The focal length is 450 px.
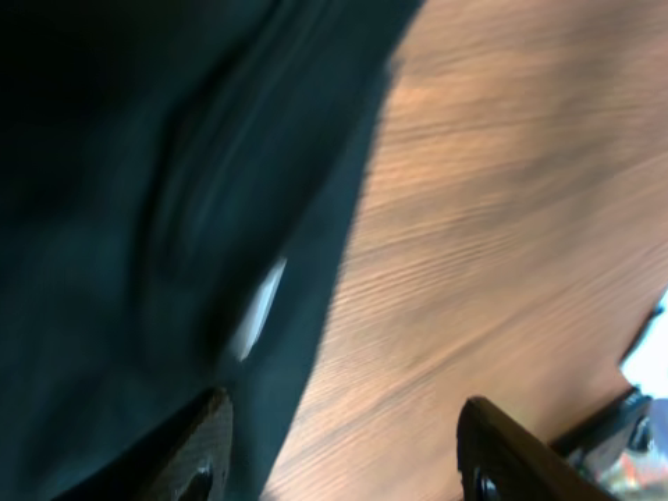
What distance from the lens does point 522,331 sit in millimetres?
308

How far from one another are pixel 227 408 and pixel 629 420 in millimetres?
551

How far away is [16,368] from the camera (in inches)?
6.27

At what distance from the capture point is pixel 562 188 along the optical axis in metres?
0.253

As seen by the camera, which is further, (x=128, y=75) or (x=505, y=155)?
(x=505, y=155)

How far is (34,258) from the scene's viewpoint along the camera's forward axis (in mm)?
145

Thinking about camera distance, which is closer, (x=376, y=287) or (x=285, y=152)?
(x=285, y=152)

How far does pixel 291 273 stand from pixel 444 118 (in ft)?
0.305

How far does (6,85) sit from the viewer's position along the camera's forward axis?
12.2cm

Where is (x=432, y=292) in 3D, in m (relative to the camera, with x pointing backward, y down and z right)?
(-0.243, 0.023, 0.053)

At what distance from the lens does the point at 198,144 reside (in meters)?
0.151

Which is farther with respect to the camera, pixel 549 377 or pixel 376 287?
pixel 549 377

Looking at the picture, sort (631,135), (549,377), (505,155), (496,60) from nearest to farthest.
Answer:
(496,60)
(505,155)
(631,135)
(549,377)

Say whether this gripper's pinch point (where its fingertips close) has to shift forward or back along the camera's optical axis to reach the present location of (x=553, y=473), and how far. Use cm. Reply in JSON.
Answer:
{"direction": "back", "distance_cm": 3.5}

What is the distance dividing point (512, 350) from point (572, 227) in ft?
0.312

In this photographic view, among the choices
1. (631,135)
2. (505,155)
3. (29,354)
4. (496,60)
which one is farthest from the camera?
(631,135)

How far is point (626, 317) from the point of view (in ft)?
1.253

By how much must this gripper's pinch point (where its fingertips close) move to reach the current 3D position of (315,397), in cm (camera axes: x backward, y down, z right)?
(-14.5, 4.4, -1.2)

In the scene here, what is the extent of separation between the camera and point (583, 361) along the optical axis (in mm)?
381

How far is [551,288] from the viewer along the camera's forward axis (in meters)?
0.299

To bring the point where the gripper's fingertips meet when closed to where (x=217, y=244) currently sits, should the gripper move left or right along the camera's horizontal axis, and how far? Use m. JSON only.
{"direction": "left", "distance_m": 0.046}

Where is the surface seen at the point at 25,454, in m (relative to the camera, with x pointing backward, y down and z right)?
(-0.177, 0.079, -0.119)

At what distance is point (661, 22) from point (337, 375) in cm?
24.9

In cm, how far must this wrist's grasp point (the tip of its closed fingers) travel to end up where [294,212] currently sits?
10.0

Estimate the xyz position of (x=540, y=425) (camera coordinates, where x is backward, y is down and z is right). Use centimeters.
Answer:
(-40.3, 15.9, 18.9)

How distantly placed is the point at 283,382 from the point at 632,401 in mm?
459
